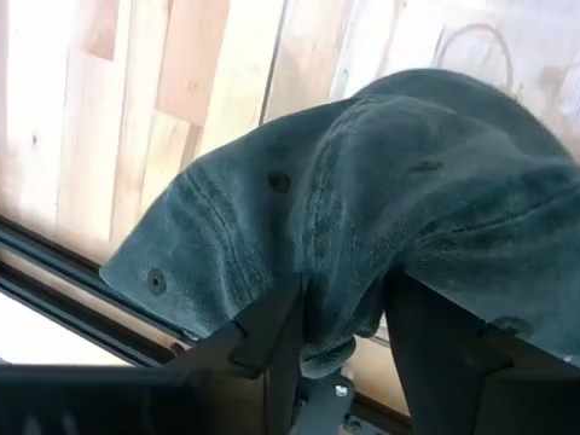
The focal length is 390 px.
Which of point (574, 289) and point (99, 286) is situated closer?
point (574, 289)

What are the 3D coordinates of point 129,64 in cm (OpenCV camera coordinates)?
(-12.9, -12.3, 31.6)

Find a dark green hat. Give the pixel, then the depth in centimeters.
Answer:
(425,207), 10.0 centimeters

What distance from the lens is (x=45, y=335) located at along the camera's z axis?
0.400 m

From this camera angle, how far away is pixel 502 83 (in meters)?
0.243

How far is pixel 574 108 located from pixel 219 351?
0.267m

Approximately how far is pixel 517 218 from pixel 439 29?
189 mm

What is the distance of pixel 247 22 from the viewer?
281 mm

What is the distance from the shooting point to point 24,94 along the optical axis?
35.4 cm

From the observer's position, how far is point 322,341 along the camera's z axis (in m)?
0.099

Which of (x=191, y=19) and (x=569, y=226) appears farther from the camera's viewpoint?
(x=191, y=19)

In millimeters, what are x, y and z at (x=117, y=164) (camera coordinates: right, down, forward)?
(-149, -46, 342)

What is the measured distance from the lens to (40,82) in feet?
1.136

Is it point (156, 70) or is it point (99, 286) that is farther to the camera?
point (99, 286)

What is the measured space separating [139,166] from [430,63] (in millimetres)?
241

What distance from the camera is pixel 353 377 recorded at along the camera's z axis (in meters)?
0.319

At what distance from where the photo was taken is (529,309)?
10.7cm

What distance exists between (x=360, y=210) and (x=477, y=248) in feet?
0.110
